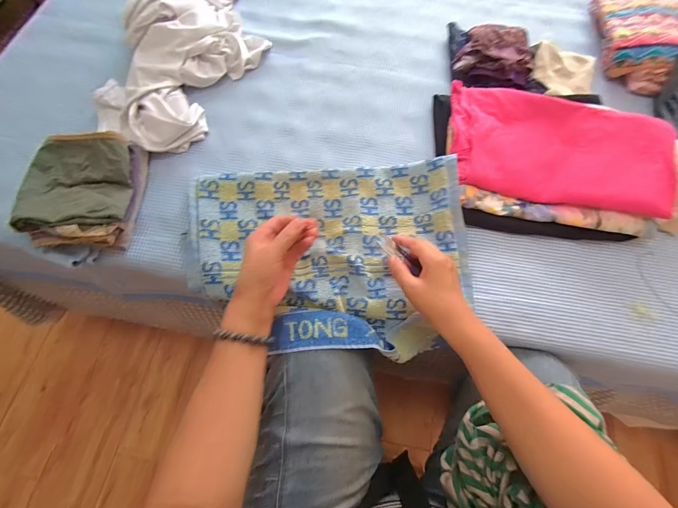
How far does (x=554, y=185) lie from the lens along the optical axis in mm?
452

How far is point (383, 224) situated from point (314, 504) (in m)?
0.378

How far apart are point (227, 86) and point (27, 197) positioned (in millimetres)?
345

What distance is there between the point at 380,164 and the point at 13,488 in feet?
3.888

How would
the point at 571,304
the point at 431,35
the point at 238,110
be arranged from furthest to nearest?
1. the point at 431,35
2. the point at 238,110
3. the point at 571,304

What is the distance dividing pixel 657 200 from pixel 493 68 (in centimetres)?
32.5

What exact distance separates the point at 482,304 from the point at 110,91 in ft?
2.247

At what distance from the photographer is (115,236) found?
0.397m

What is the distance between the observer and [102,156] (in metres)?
0.393

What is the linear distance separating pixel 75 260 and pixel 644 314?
81.4cm

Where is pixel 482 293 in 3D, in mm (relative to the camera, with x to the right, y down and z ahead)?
(213, 59, 433)

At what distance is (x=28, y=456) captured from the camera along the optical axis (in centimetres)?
76.4

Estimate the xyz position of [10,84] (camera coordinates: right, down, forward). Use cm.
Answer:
(-54.1, -28.0, 48.0)

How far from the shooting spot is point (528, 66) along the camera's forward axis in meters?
0.551

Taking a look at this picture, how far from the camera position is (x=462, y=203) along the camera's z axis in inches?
17.39

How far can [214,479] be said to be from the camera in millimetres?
284

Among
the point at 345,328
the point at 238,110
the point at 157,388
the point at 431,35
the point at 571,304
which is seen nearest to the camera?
the point at 345,328

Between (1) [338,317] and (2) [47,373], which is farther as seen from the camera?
(2) [47,373]

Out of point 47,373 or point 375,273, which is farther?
point 47,373

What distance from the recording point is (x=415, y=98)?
0.531 m

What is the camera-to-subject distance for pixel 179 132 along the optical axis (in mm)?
458

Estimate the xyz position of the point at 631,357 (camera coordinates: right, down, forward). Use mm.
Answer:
(429, 151, 426)

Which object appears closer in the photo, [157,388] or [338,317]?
[338,317]
